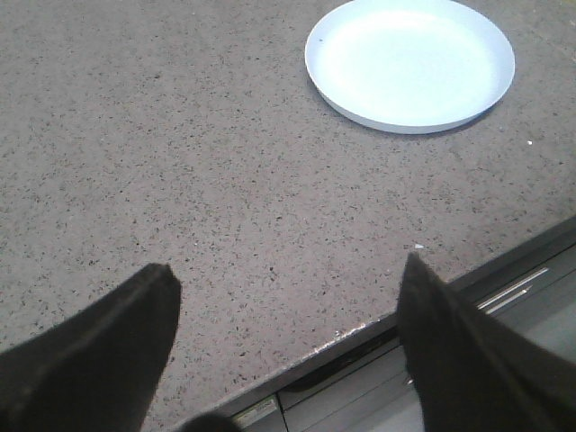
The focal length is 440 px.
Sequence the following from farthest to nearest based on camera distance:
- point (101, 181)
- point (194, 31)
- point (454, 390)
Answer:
point (194, 31) → point (101, 181) → point (454, 390)

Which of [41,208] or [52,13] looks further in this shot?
[52,13]

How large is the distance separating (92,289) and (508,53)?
38.9 cm

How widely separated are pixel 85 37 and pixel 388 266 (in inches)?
15.41

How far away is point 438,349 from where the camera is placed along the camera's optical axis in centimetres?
9.4

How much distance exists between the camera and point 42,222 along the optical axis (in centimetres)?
33.6

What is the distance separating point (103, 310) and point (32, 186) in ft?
1.045

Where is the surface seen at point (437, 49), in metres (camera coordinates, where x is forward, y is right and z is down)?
(0.423, 0.142, -0.140)

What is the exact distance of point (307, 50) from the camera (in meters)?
0.409

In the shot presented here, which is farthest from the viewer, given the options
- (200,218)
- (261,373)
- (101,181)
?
(101,181)

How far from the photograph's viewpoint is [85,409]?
0.077 m

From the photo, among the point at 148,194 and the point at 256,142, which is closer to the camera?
the point at 148,194

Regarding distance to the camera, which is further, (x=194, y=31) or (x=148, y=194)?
(x=194, y=31)

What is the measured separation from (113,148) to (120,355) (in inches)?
12.54

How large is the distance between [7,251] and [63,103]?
6.05 inches

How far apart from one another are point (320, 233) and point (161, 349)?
220mm

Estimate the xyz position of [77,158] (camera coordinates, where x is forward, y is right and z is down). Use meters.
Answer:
(0.371, -0.176, -0.031)

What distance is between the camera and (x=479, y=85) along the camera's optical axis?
0.389 m

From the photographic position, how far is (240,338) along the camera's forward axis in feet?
0.914

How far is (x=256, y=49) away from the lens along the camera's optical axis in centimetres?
44.2

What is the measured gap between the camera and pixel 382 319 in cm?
28.2

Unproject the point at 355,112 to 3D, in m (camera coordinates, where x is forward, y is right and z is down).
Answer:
(0.363, 0.055, -0.069)

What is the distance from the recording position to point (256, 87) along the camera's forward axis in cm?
41.0
